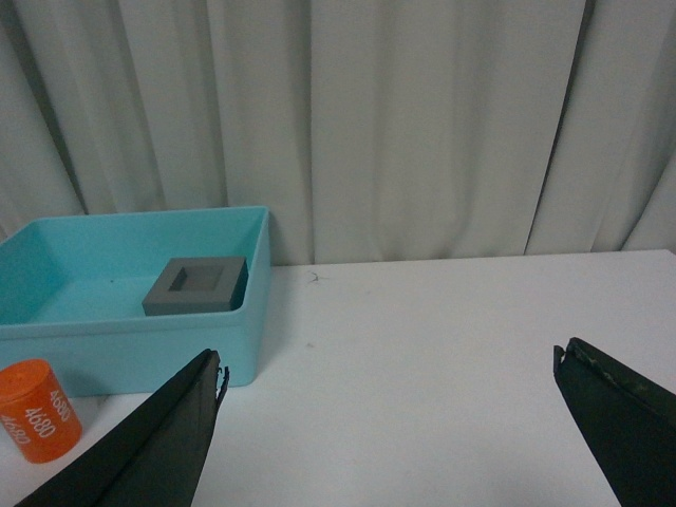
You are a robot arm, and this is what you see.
<question>A curtain drawn across the picture starting from the left side would cover which first, the cylinder at (38, 417) or the square-recess cube at (193, 284)?</question>
<answer>The cylinder</answer>
<question>With the camera's rightward direction counted as positive, is the sideways correction the gripper needs to line up with the cylinder at (38, 417) negative or positive?</question>
<answer>Negative</answer>
<question>In standard image coordinates, where y grows downward, which of the square-recess cube at (193, 284) or the cylinder at (38, 417) has the larger y value?</question>
<answer>The cylinder</answer>
